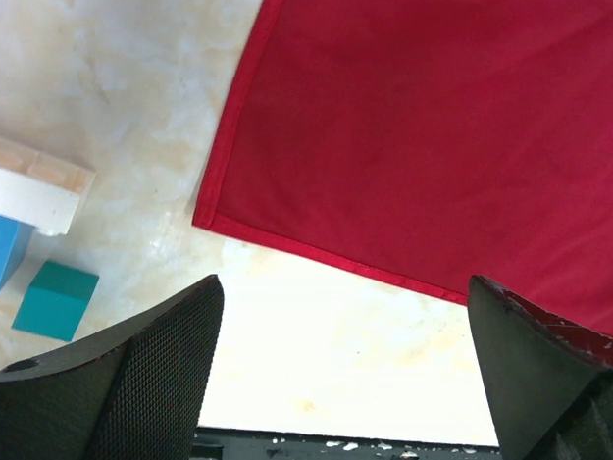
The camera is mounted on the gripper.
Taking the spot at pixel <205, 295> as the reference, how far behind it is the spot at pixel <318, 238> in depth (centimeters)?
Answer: 11.4
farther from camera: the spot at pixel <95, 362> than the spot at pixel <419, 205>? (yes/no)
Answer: No.
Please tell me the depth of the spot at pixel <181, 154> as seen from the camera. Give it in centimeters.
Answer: 21.1
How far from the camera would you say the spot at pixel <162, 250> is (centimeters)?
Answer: 22.9
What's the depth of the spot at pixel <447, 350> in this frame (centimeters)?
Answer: 31.0
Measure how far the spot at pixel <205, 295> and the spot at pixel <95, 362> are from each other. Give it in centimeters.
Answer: 5.4
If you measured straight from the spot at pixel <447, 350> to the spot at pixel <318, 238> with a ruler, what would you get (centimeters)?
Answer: 14.6
